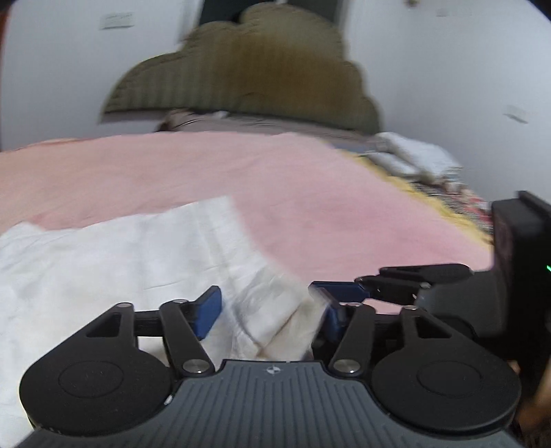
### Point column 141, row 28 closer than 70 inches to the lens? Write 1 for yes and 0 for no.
1

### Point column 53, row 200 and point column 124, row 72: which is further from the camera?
Point column 124, row 72

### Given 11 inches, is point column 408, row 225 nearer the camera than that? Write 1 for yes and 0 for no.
0

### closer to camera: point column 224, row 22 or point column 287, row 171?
Point column 287, row 171

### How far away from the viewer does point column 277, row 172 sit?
20.2 inches

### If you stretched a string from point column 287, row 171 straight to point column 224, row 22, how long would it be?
48.3 inches

